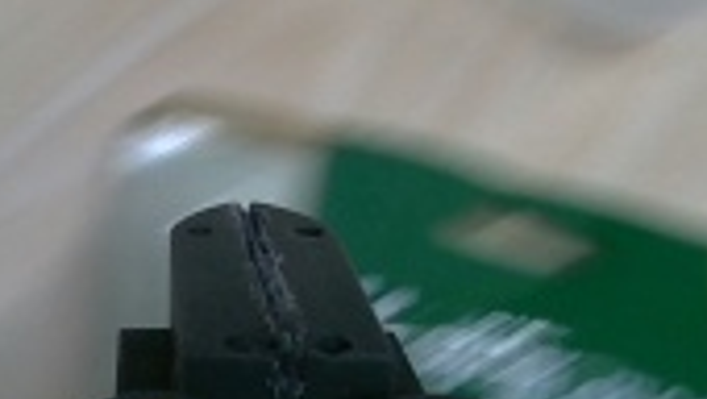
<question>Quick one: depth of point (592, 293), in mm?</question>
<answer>roughly 163 mm</answer>
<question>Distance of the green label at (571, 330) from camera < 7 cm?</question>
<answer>nope</answer>
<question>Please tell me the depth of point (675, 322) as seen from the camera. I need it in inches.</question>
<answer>roughly 6.5 in</answer>
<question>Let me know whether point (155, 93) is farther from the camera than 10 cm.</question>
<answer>yep</answer>
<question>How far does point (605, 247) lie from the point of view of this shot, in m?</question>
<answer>roughly 0.167 m</answer>
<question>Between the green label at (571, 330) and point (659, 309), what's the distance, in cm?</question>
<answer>roughly 1.6 cm</answer>
